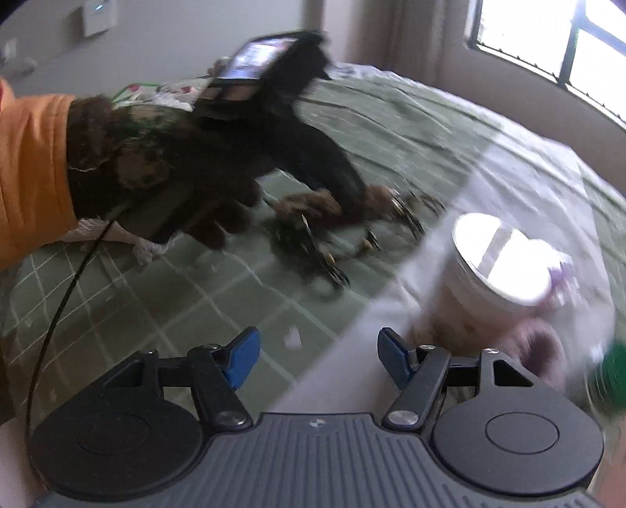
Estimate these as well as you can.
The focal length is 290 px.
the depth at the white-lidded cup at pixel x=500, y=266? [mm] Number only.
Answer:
153
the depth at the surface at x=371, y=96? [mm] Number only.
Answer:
708
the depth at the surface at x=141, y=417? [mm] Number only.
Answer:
49
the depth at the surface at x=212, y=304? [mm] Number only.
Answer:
230
